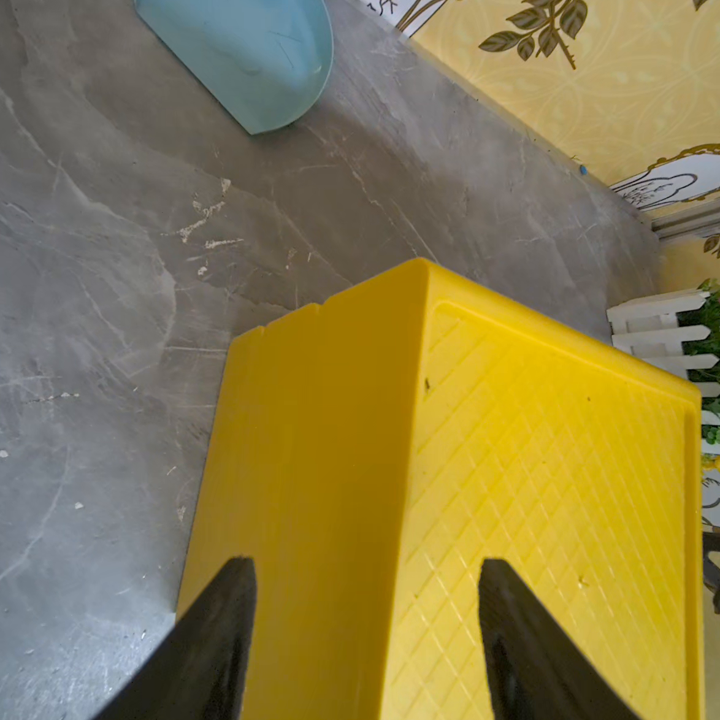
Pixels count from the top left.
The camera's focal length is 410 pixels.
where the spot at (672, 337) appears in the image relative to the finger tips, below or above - Above.
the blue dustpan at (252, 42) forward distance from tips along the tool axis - 34.1 cm.
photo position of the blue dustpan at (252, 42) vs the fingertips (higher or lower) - Higher.
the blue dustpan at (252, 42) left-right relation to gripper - Left.
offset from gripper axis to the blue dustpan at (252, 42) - 8.6 cm left, then 14.6 cm up.
